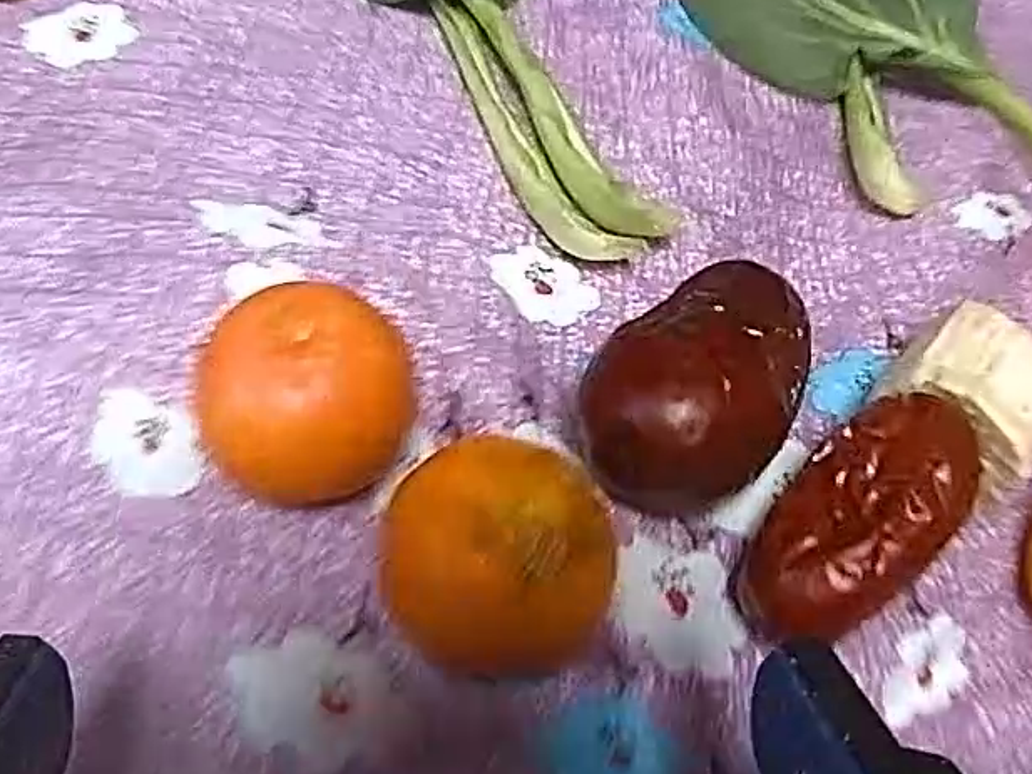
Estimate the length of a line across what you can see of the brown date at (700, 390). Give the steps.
Real size ~ 3.0 cm
Edges: (645, 313), (758, 472)
Apparent size = sqrt((758 - 645)**2 + (472 - 313)**2) = 195 px
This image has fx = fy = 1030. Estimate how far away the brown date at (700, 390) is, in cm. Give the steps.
Distance = focal length * real size / apparent size = 1030 * 3.0 / 195 = 15.8 cm
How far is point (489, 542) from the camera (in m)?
0.129
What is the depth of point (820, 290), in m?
0.197
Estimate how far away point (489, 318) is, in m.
0.185
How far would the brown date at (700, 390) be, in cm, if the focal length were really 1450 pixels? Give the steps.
Distance = focal length * real size / apparent size = 1450 * 3.0 / 195 = 22.3 cm
